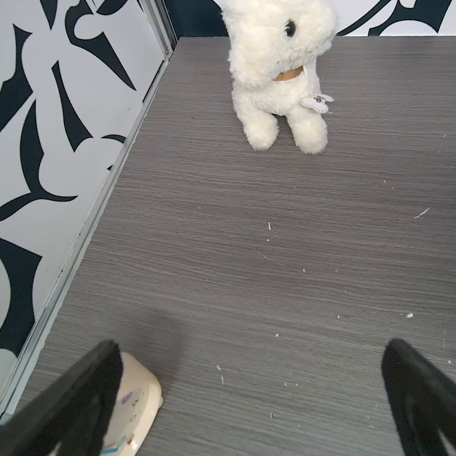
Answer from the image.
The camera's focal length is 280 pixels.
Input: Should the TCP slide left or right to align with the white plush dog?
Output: right
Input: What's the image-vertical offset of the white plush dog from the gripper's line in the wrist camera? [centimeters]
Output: 11.7 up
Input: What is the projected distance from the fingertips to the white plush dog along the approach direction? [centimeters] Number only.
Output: 23.2
